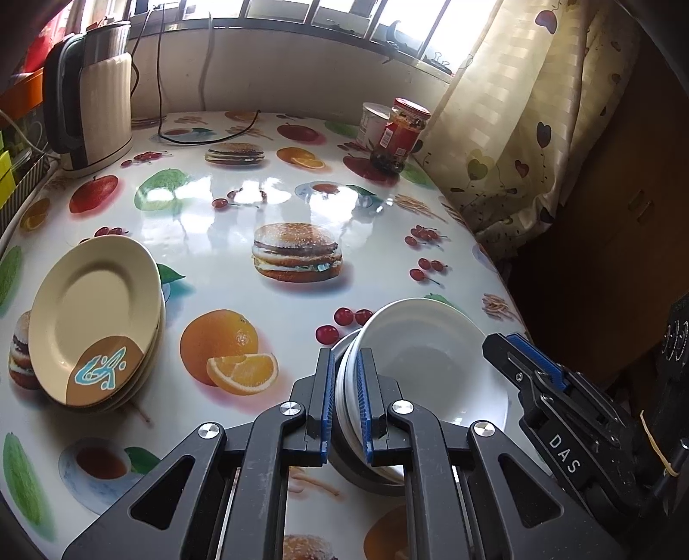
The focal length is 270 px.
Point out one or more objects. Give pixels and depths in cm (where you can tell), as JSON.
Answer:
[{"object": "curtain", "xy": [517, 129]}, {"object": "red-lidded jar", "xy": [398, 134], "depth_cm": 37.7}, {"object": "electric kettle", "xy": [95, 95]}, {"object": "white tub", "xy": [373, 125], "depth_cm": 42.9}, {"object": "grey metal bowl", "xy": [366, 472]}]

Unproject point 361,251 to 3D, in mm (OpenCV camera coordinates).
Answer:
(21, -43, 298)

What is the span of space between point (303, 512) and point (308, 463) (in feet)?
0.418

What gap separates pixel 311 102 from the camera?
499 mm

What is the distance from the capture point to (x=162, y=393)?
152mm

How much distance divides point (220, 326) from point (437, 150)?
23.36 inches

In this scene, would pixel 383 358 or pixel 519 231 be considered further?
pixel 519 231

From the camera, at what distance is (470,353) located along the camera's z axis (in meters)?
0.162

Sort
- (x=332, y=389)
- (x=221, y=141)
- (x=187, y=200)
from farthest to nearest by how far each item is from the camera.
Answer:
(x=221, y=141) > (x=187, y=200) > (x=332, y=389)

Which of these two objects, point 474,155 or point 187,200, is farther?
point 474,155

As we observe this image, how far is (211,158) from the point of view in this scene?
32.2cm

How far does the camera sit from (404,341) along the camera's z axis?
0.519ft

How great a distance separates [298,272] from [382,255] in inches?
4.14

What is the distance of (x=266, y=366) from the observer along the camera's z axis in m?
0.193

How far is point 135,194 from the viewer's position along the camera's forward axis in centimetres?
24.2

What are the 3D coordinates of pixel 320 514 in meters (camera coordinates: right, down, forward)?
(-0.016, 0.161, 0.137)

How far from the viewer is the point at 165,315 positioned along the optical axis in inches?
6.75

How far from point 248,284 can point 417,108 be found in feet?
1.212
